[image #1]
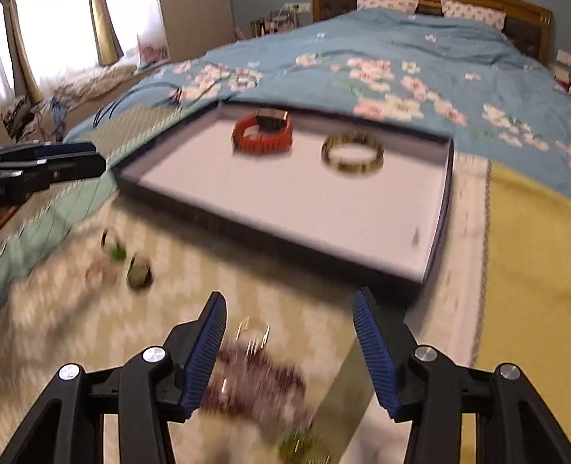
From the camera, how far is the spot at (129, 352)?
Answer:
16.0 cm
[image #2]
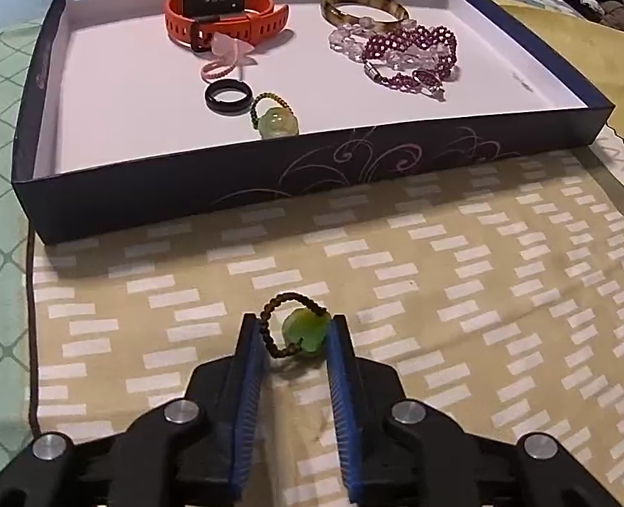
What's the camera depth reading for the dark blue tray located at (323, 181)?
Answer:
16.3 cm
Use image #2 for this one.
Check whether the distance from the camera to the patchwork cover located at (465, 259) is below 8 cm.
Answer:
No
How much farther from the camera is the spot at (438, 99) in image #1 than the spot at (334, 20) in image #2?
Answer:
35.4 cm
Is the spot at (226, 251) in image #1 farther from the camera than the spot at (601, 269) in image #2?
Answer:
Yes
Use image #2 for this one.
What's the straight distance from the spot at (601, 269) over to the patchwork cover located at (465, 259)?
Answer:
7.5 cm
